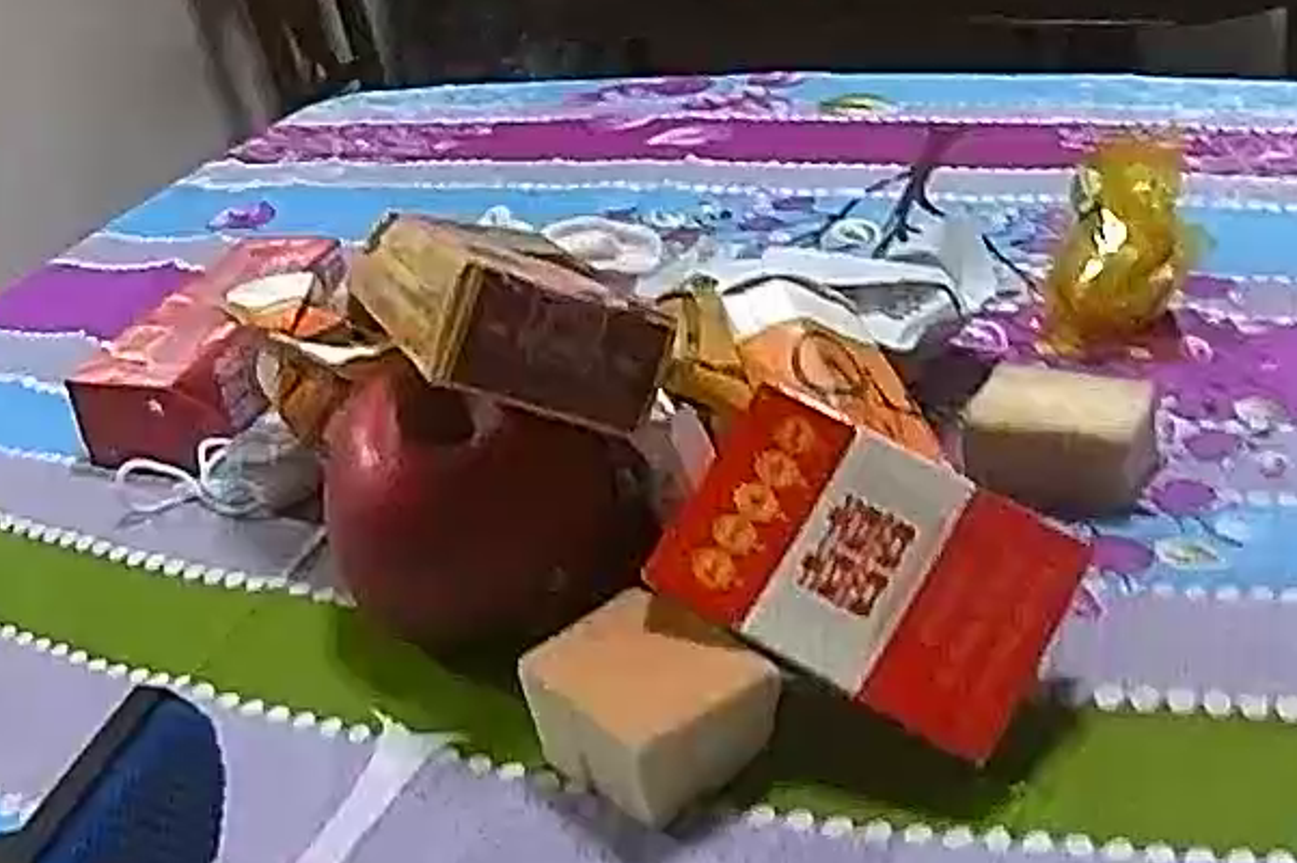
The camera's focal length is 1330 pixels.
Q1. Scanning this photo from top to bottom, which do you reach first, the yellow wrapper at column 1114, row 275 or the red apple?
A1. the yellow wrapper

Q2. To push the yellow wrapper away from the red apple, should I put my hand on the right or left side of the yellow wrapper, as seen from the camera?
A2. left

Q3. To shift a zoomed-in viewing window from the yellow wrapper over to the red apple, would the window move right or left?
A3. left

